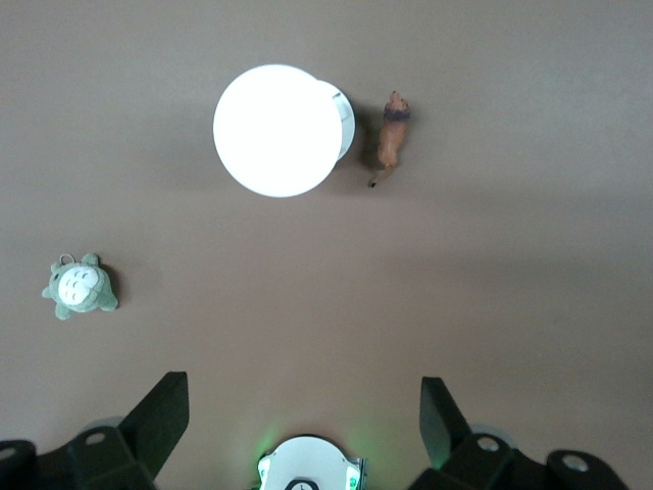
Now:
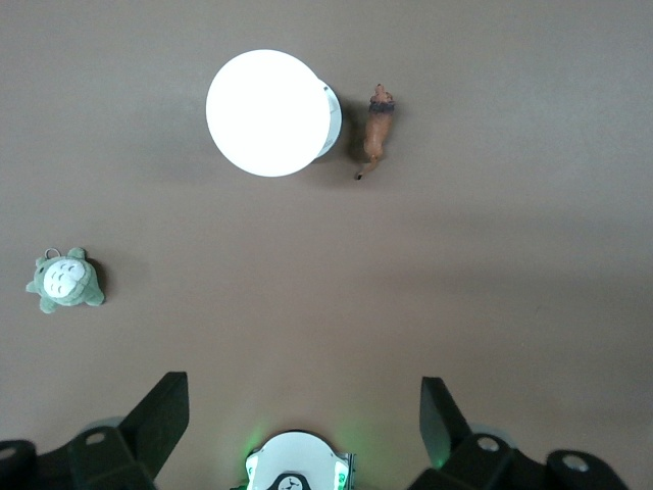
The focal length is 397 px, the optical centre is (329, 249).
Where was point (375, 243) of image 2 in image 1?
[389, 251]
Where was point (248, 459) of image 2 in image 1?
[260, 462]
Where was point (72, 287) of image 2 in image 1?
[86, 294]
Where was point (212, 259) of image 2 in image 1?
[224, 266]
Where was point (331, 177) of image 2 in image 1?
[343, 184]
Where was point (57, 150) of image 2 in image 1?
[69, 157]
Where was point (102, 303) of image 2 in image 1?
[116, 308]
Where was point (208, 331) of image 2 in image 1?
[220, 337]
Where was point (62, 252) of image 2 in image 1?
[76, 258]
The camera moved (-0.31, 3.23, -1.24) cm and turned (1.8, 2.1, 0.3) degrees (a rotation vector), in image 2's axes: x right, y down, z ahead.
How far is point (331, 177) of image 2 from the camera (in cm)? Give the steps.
In image 1: (343, 184)
Lens distortion: small
With the camera's turn undone = (343, 184) rotated by (-1.8, -2.1, -0.3) degrees = (328, 197)
Disparity in y = 197 - 177 = 20 px
Pixels from centre = 197 - 249 = -52 px
Depth = (focal length * move down - pixels from centre * move ahead) / disparity = (397 * 3.23 - (-52) * (-1.24)) / 20 = (1282.31 - 64.48) / 20 = 1217.83 / 20 = 60.9 cm
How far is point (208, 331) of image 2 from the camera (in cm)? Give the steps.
In image 1: (220, 337)
Lens distortion: small
With the camera's turn undone = (220, 337) rotated by (-1.8, -2.1, -0.3) degrees = (204, 352)
Disparity in y = 352 - 331 = 21 px
Pixels from centre = 352 - 249 = 103 px
Depth = (focal length * move down - pixels from centre * move ahead) / disparity = (397 * 3.23 - 103 * (-1.24)) / 21 = (1282.31 - (-127.72)) / 21 = 1410.03 / 21 = 67.1 cm
